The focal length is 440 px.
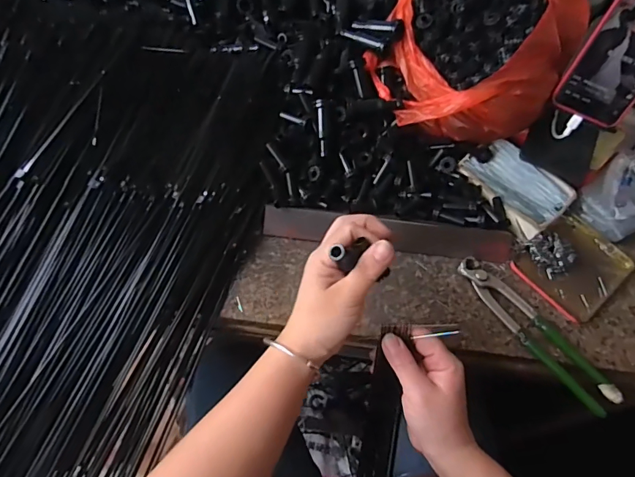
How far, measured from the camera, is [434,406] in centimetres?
34.7

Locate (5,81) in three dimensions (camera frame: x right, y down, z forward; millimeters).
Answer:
(-328, -164, 460)

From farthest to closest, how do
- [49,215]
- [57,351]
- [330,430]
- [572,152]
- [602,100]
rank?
[330,430] → [572,152] → [602,100] → [49,215] → [57,351]

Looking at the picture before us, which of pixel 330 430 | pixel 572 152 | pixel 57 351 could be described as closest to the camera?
pixel 57 351

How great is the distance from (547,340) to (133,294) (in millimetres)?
435

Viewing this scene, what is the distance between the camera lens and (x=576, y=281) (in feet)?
1.680

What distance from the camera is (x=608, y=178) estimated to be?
1.816 ft

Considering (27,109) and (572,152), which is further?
(572,152)

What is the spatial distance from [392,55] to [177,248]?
0.353 metres

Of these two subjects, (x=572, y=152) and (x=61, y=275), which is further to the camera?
(x=572, y=152)

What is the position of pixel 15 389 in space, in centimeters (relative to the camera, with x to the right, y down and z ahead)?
(-26.8, 13.4, 37.9)

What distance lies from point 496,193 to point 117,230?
433 millimetres

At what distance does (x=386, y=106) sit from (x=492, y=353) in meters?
0.303

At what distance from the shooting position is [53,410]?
1.243 feet

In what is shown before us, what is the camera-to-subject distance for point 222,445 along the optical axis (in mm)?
312

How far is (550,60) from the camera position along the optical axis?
50.2cm

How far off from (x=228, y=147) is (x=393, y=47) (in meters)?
0.240

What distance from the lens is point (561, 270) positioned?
0.505m

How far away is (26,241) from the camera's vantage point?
0.429m

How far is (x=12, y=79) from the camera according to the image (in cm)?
46.3

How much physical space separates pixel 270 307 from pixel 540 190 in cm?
35.6

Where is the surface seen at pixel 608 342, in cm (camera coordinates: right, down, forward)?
(31.8, 11.4, 47.7)

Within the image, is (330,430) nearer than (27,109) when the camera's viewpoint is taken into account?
No
